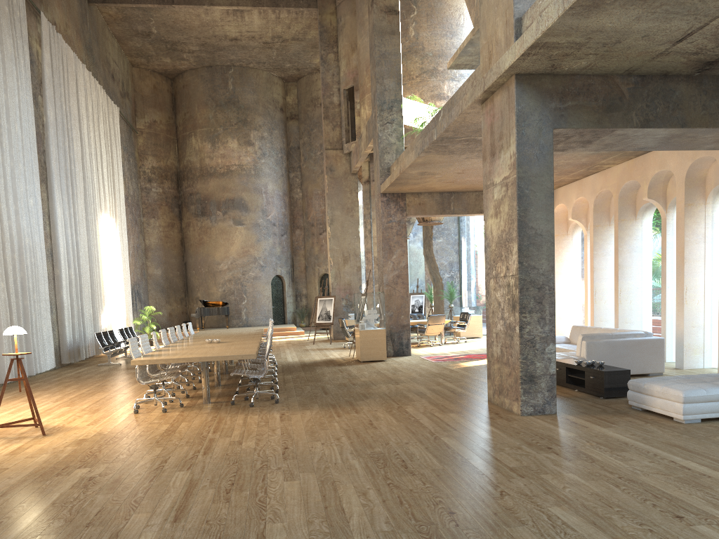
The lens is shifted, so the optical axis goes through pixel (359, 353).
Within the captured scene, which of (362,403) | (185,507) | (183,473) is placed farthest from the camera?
(362,403)

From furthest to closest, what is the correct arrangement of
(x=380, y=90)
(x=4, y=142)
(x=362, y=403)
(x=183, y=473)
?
1. (x=380, y=90)
2. (x=4, y=142)
3. (x=362, y=403)
4. (x=183, y=473)

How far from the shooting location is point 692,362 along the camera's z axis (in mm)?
10558

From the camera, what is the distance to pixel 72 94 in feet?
56.2

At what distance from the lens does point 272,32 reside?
2336 cm

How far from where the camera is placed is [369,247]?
22452 mm

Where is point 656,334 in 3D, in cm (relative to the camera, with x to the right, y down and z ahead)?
(1621, -101, 3363)

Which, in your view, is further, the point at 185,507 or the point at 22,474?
the point at 22,474

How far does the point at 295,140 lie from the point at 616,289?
20.4m

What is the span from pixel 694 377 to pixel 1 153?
510 inches

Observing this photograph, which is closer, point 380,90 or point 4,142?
point 4,142

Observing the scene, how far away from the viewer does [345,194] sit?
69.5 feet

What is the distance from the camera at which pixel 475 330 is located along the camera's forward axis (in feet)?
64.3

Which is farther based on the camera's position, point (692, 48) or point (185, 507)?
point (692, 48)

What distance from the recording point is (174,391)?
10.3 metres

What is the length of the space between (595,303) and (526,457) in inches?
354

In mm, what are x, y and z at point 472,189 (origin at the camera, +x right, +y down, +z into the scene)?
(2620, -3808, 14344)

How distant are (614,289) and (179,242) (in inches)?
808

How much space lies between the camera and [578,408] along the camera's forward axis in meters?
7.48

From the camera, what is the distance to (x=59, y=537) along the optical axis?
13.0 feet

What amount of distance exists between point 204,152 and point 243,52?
4.38 metres

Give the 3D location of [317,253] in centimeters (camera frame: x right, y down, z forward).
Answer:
(-197, -460, 2858)

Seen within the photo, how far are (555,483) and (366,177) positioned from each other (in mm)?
19087
